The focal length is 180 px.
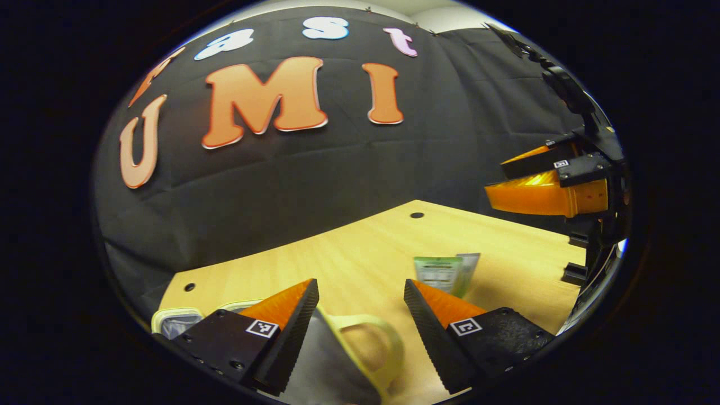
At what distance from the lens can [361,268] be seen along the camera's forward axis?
37.7 cm

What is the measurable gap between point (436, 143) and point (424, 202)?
30.3 cm

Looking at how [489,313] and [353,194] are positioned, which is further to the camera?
[353,194]

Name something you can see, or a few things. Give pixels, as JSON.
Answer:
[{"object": "open suitcase", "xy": [337, 360]}]

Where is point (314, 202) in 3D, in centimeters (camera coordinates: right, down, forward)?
(-14.0, -1.5, 55.2)

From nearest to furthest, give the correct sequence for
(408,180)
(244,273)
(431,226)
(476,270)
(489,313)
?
(489,313)
(476,270)
(244,273)
(431,226)
(408,180)

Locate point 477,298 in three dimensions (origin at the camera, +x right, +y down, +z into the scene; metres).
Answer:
(0.207, 0.183, 0.226)

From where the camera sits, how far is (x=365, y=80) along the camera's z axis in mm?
470

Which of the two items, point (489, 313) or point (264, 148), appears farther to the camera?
point (264, 148)

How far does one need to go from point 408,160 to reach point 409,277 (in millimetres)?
513

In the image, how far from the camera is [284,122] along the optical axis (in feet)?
1.364

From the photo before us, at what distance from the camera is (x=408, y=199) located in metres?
0.731

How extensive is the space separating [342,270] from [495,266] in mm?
343

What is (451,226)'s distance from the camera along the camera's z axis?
1.619ft

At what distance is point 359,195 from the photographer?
0.617 meters

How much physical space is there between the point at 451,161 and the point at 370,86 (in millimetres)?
509

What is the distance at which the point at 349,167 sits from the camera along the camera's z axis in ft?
1.858

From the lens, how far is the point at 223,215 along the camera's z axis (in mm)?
422
